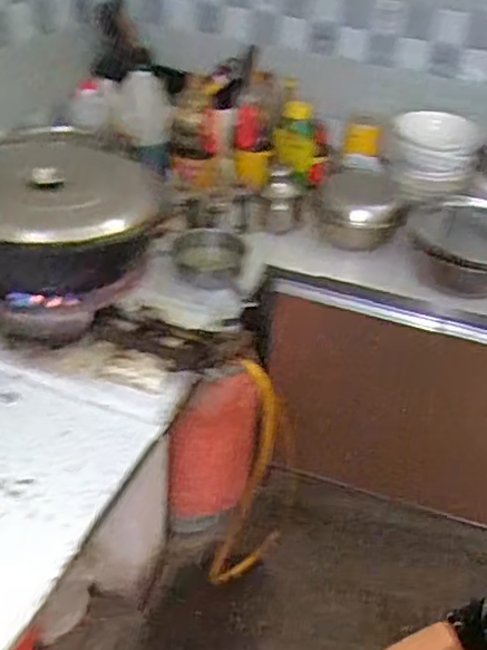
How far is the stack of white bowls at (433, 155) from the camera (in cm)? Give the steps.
Opposite edges: (386, 146), (480, 146)
Physical size ≈ 21.2 cm
Apparent size = 480 - 386 = 94 px
Focal length ≈ 660 px
Depth = focal length × physical size / apparent size = 660 × 21.2 / 94 = 148.9 cm
